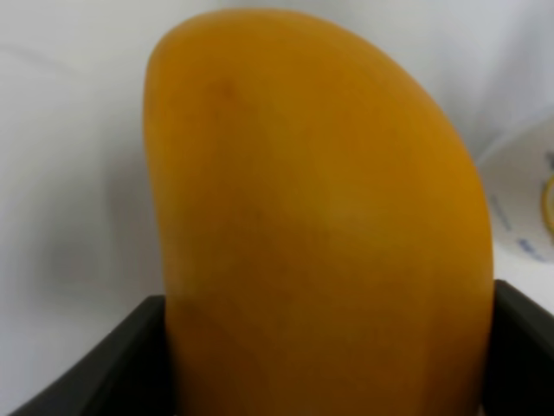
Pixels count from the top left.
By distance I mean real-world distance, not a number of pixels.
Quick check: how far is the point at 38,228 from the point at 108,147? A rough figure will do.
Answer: 3cm
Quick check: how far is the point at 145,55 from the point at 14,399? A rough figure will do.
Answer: 11cm
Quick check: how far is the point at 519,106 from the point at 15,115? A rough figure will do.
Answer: 18cm
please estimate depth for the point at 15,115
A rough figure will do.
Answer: 16cm
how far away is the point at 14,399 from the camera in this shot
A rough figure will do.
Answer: 15cm
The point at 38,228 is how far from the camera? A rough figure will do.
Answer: 16cm
